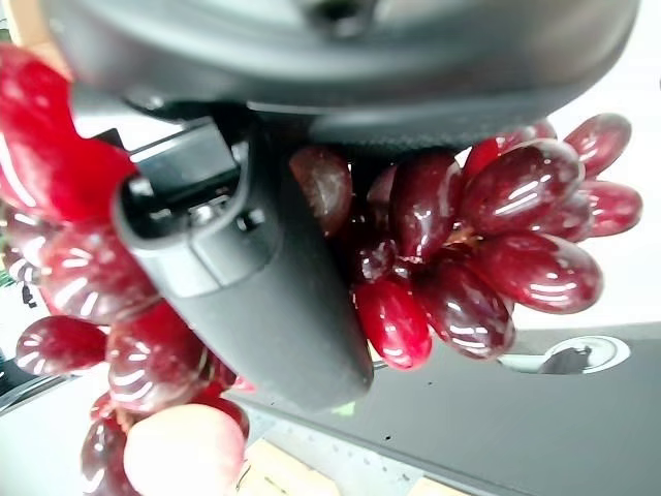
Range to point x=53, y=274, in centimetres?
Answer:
Maybe 6.8cm.
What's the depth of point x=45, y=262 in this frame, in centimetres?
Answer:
I'd estimate 7.0cm.
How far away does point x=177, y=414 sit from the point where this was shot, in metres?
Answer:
The camera is 0.078m from point x=177, y=414.
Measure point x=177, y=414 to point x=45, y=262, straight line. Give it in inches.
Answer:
About 1.9in, straight-line.
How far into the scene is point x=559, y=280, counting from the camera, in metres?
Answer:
Estimated at 0.086m.
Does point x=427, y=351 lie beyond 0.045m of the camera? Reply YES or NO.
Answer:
YES.
